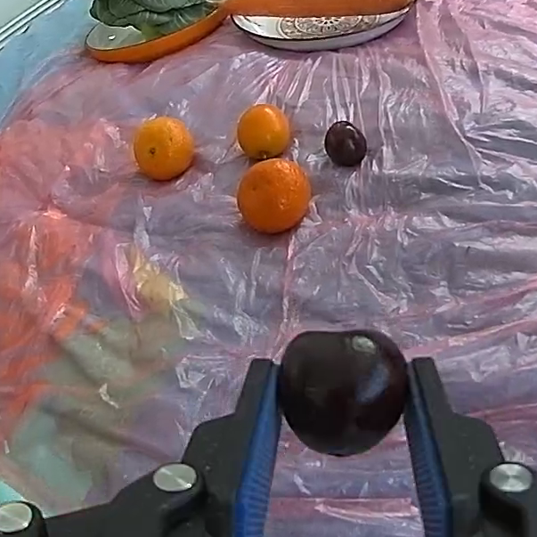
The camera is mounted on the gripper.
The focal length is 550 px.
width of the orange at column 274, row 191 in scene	4 cm
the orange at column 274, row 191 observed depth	32 cm
